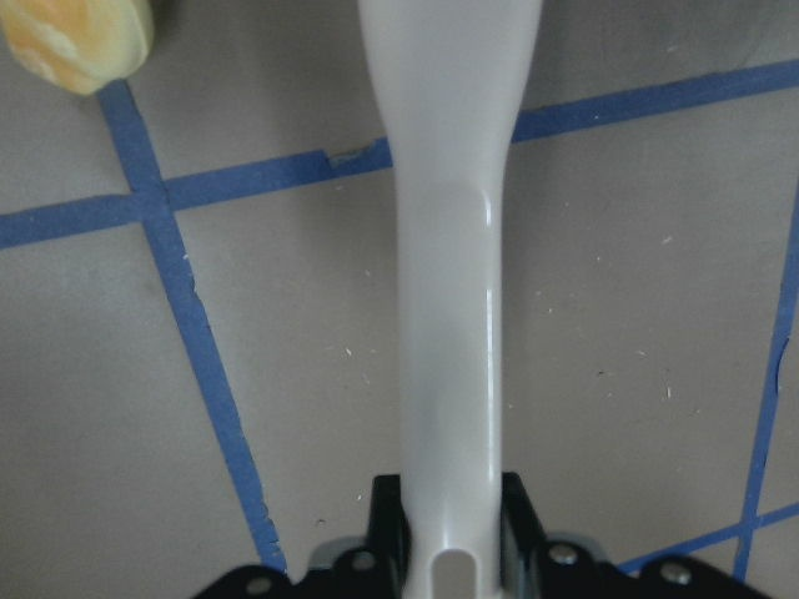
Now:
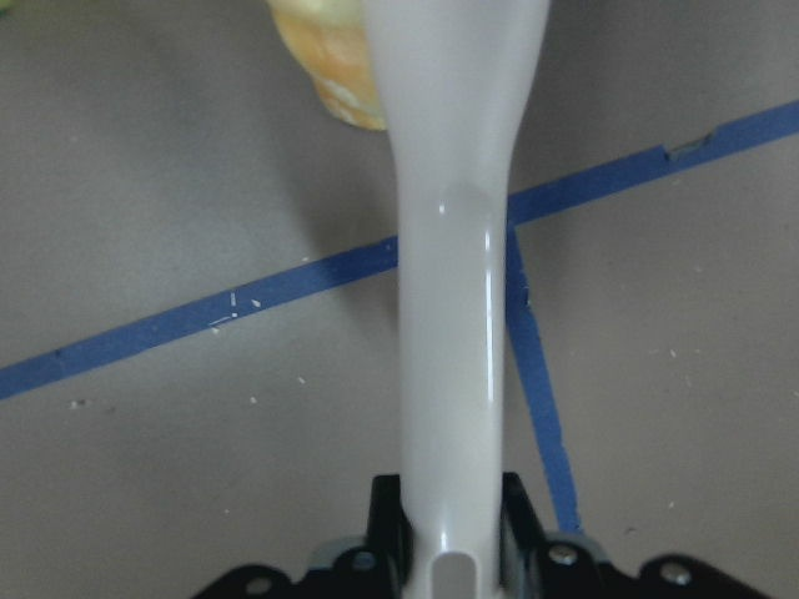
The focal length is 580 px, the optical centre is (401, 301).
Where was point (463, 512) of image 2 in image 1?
moved
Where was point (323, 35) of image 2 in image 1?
out of view
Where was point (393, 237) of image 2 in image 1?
[37, 208]
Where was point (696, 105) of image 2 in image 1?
[353, 116]
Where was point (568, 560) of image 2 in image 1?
on the gripper
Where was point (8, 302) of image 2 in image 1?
out of view
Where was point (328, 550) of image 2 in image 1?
on the gripper
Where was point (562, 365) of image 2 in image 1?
[236, 355]
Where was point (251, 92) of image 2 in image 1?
out of view
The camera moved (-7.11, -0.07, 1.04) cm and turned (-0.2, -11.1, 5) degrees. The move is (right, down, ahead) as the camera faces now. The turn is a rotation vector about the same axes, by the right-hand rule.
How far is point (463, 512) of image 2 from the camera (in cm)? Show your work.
Match in image 1: it moved, so can't triangulate
Estimated depth ≈ 12.8 cm
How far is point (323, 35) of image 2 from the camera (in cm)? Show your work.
Match in image 1: out of view, so can't triangulate
Estimated depth ≈ 12.6 cm
